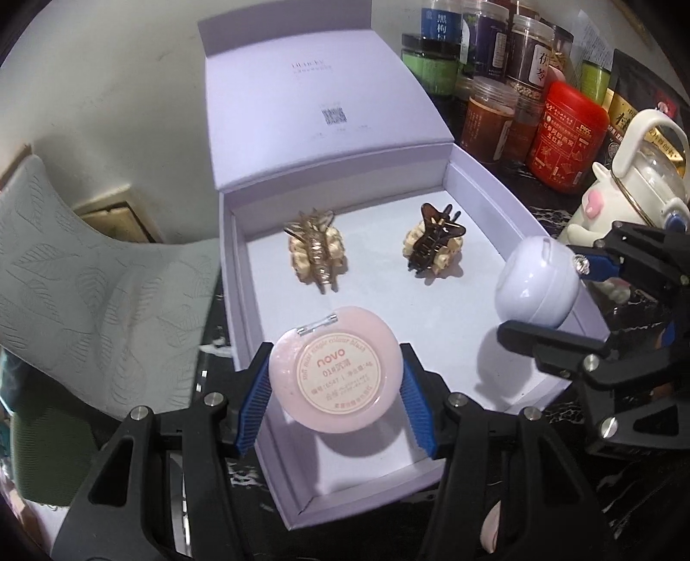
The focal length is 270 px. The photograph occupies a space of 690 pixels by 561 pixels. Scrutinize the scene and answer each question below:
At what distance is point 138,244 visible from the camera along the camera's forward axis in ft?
1.943

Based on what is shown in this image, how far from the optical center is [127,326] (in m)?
0.475

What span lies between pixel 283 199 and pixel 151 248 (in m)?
0.613

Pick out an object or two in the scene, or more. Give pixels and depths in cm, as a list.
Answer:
- pink compact [337,371]: 10.0 cm

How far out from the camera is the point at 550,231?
231 millimetres

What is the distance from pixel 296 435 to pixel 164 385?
17.50 inches

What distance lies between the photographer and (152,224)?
0.619 m

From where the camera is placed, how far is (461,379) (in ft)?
0.513

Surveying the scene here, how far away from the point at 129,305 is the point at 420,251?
657mm

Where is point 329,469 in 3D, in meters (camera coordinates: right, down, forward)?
(-0.005, 0.117, 0.129)

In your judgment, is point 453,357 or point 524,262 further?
point 453,357

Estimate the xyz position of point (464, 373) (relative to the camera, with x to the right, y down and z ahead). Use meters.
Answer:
(0.087, 0.067, 0.158)

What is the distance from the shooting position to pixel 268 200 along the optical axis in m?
0.211

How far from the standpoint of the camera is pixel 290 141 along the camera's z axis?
198 millimetres

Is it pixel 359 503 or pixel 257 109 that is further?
pixel 257 109

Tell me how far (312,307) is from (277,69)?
24.5 cm

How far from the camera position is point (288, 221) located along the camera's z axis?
9.25 inches

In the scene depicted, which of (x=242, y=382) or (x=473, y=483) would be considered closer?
(x=473, y=483)
